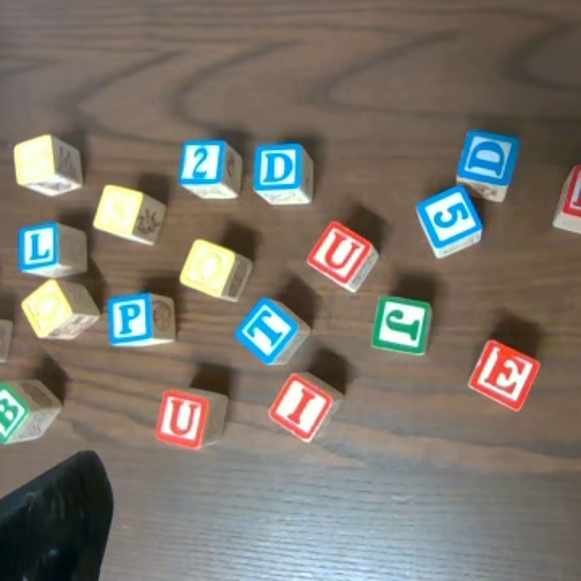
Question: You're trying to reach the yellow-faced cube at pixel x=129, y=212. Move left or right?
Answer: left

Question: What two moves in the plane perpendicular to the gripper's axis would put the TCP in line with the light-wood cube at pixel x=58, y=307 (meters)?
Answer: 0.197 metres to the left, 0.083 metres down

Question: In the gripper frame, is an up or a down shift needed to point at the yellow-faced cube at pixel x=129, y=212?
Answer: down

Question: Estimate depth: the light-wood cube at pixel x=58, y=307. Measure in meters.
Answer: 0.343 metres

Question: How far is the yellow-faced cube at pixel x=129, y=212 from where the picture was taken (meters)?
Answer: 0.343 metres

